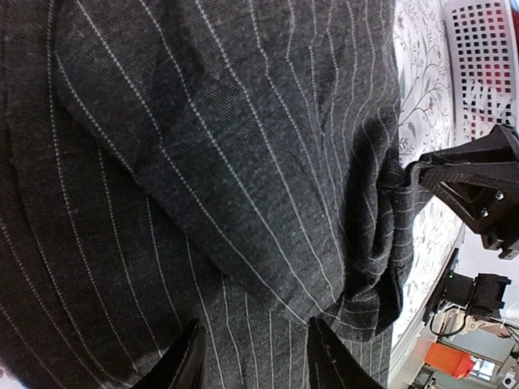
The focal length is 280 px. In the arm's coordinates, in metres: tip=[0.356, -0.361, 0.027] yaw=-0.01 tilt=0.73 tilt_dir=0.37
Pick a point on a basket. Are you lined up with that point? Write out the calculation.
Basket: at (480, 105)
Spot straight below the gripper: (230, 309)
Offset right in the picture ≈ 0.381 m
Offset up in the picture ≈ 0.127 m
Picture right, in the arm's axes = (cos(yaw), sin(yaw)) = (cos(-0.01), sin(-0.01)) = (1.000, -0.010)
Picture up, in the arm's axes = (-sin(yaw), cos(yaw)) = (0.010, 1.000)
Move = offset right * picture right + offset up * picture up = 0.381 * (1.000, -0.010) + 0.127 * (0.010, 1.000) = (0.382, 0.123) m
Goal = tip + move = (0.356, -0.361) + (0.382, 0.123) = (0.738, -0.238) m
Distance to move = sqrt(0.382^2 + 0.123^2) = 0.401 m
Lined up (within 0.02 m)? 0.401 >= 0.02, so no
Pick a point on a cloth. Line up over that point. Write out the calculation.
Cloth: at (199, 150)
Spot straight below the gripper: (230, 309)
Offset right in the picture ≈ -0.018 m
Offset up in the picture ≈ 0.066 m
Picture right, in the arm's axes = (cos(yaw), sin(yaw)) = (cos(-0.01), sin(-0.01)) = (1.000, -0.010)
Picture up, in the arm's axes = (-sin(yaw), cos(yaw)) = (0.010, 1.000)
Move = offset right * picture right + offset up * picture up = -0.018 * (1.000, -0.010) + 0.066 * (0.010, 1.000) = (-0.017, 0.066) m
Goal = tip + move = (0.356, -0.361) + (-0.017, 0.066) = (0.339, -0.295) m
Distance to move = sqrt((-0.017)^2 + 0.066^2) = 0.068 m
Already lined up (within 0.02 m)? 0.068 >= 0.02, so no
